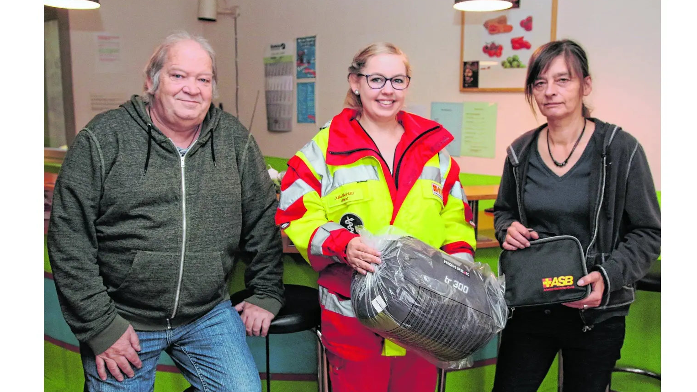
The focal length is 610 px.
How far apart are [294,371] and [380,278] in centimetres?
95

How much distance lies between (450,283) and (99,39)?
15.7 feet

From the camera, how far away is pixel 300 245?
1659 mm

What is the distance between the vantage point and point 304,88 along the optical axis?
496 cm

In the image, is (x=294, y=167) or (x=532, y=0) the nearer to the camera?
(x=294, y=167)

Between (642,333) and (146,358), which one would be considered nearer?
(146,358)

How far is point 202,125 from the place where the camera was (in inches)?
70.7

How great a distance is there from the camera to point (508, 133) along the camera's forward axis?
3.60 metres

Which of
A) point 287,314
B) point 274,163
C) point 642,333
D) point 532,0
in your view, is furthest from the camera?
point 274,163

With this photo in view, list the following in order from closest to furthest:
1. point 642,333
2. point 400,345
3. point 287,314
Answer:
point 400,345 < point 287,314 < point 642,333

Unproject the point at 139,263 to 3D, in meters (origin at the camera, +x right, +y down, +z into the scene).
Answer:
(-0.57, 0.19, 1.66)

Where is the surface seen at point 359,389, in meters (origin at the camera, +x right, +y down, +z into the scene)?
(0.03, 0.55, 1.71)

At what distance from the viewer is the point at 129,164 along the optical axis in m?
1.65

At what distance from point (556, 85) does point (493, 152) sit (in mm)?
2028

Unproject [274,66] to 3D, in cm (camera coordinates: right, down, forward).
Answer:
(-64, -112, 524)

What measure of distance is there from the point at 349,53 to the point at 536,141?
2935mm

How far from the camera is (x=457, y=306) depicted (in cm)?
150

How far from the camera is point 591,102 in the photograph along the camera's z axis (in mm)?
3138

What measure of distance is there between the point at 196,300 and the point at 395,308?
606mm

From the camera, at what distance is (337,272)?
5.63ft

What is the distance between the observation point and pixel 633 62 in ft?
9.86

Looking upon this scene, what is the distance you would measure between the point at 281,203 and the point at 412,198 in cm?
37

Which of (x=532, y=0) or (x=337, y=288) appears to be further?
(x=532, y=0)
